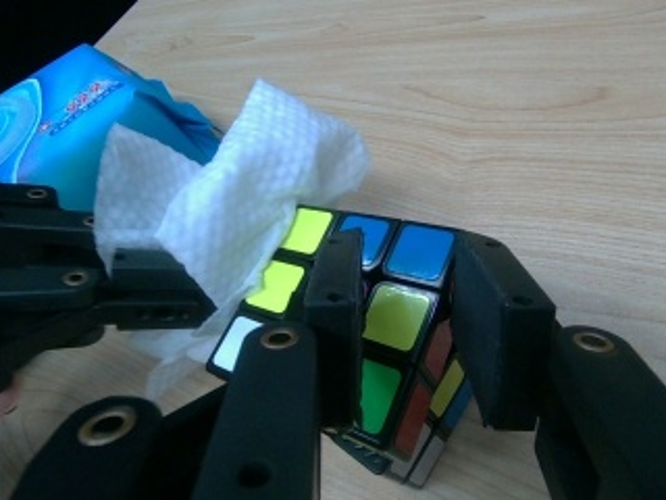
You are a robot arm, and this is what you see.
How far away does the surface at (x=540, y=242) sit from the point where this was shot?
0.161 m
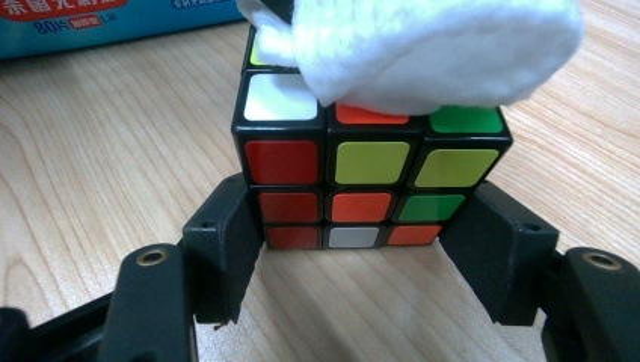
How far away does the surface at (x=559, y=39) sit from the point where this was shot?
0.041 m
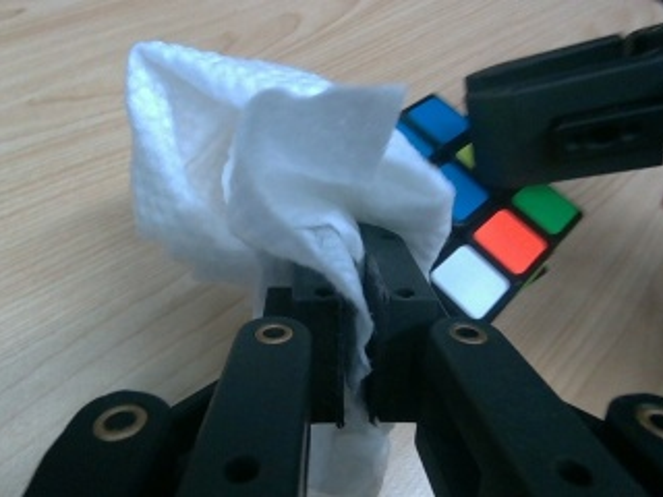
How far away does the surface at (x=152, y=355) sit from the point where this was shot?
0.133 m
